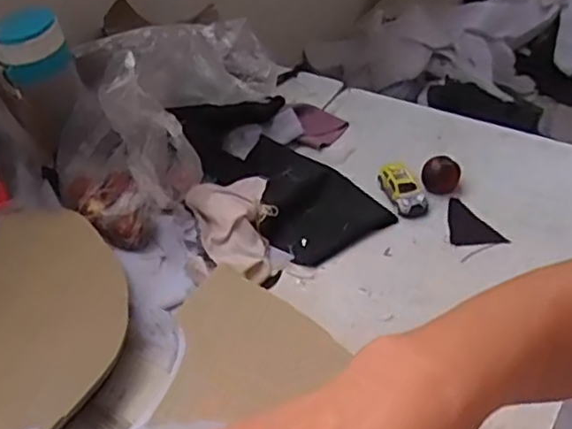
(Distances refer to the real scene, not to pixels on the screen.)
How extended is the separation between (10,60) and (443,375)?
0.494m

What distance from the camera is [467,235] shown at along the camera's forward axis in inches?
22.98

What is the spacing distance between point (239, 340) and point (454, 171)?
0.298 m

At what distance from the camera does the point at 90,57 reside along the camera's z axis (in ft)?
2.139

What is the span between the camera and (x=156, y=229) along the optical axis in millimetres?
601

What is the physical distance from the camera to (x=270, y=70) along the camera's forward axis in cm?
76.1

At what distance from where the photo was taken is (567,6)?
1436 millimetres

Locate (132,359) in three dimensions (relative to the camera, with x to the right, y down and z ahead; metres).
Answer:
(-0.126, 0.119, 0.525)

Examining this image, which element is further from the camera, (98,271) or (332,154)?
(332,154)

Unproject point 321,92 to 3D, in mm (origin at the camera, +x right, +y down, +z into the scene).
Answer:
(42, -144, 767)

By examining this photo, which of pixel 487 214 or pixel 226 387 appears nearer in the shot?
pixel 226 387

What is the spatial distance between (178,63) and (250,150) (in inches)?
4.78

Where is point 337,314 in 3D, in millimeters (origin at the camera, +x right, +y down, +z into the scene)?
(42, 83, 540)

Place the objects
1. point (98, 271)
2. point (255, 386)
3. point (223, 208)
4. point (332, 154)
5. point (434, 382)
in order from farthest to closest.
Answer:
point (332, 154) → point (223, 208) → point (98, 271) → point (255, 386) → point (434, 382)

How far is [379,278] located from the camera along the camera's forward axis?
21.99 inches

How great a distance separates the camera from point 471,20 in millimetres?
1310

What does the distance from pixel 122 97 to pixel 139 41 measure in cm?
11.6

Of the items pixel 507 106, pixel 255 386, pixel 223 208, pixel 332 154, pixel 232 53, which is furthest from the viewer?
pixel 507 106

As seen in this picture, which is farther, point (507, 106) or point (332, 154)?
point (507, 106)

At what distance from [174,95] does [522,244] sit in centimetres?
36.7

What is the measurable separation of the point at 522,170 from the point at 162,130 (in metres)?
0.346

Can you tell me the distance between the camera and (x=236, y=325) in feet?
1.460

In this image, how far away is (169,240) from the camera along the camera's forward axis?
1.958 feet
